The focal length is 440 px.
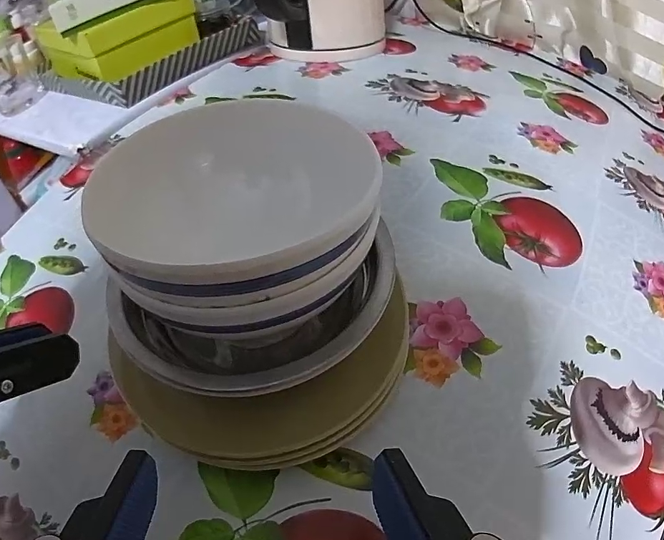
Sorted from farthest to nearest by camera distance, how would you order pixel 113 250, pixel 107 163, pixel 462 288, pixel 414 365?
pixel 462 288
pixel 414 365
pixel 107 163
pixel 113 250

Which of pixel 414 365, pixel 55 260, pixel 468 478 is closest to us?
pixel 468 478

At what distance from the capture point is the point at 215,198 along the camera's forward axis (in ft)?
0.543

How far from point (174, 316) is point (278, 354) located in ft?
0.136

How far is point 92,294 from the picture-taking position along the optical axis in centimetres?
26.0

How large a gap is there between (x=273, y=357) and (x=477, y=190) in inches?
8.59

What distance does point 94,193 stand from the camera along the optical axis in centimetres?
14.3

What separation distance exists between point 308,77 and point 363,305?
1.155 feet

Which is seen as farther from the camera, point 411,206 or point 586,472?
point 411,206

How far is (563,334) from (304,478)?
164 mm

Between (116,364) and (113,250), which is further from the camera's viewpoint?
(116,364)

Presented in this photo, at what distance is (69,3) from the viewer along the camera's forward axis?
0.369 metres

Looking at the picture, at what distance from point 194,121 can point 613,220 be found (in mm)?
299

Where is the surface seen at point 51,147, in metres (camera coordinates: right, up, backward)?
(-0.319, 0.159, -0.429)

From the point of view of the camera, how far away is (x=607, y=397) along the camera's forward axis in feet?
0.658

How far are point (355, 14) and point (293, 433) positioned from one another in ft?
1.477

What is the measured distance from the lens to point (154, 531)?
16.4 centimetres

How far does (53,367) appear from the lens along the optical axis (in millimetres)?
136

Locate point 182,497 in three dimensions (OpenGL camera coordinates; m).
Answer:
(-0.068, -0.104, -0.175)

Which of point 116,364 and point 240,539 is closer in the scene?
point 240,539

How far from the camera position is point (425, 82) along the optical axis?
0.431 m

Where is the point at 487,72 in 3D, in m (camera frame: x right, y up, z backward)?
(0.187, 0.234, -0.459)

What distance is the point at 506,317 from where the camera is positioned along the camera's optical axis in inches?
9.26
